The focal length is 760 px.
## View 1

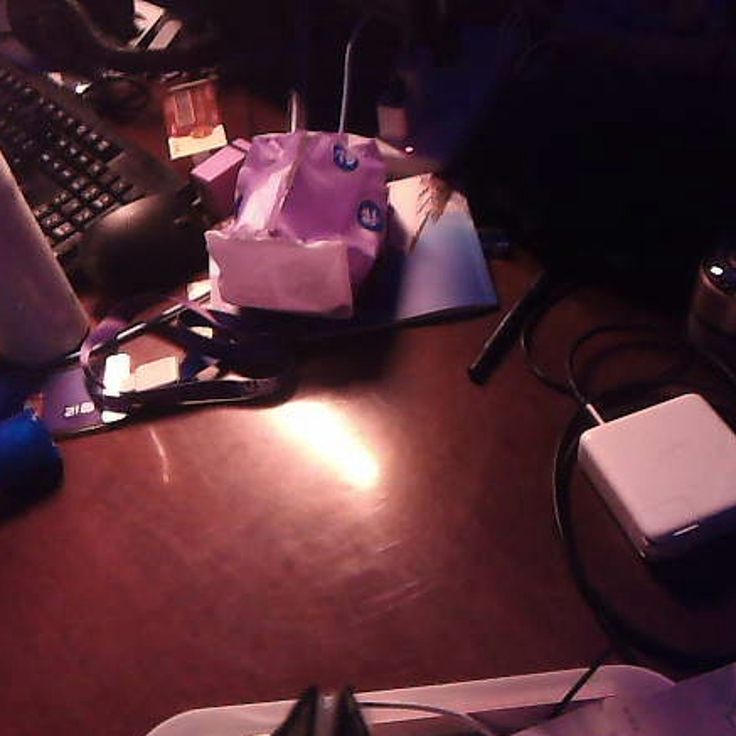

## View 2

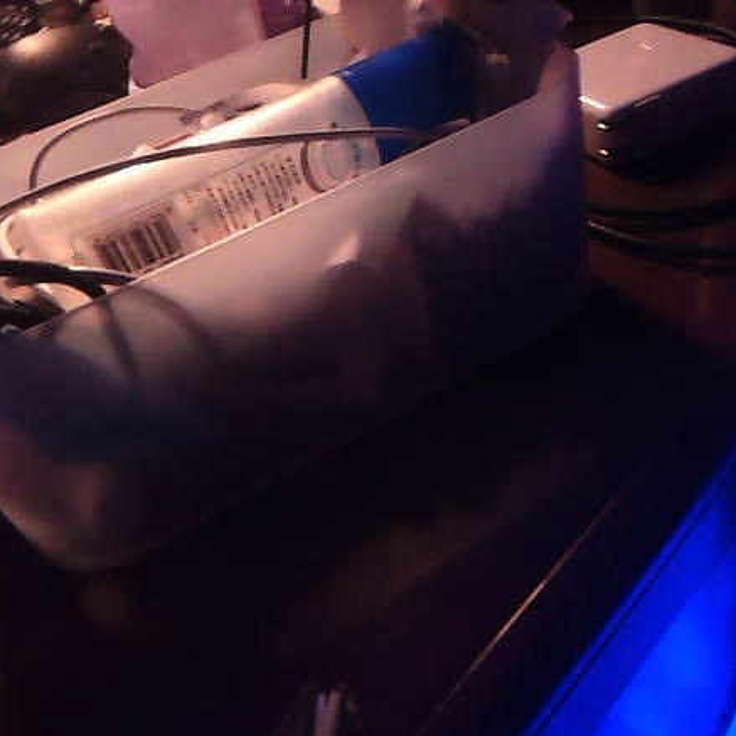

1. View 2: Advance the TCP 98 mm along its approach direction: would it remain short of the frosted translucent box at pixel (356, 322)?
yes
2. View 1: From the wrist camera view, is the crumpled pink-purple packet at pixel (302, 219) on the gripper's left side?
yes
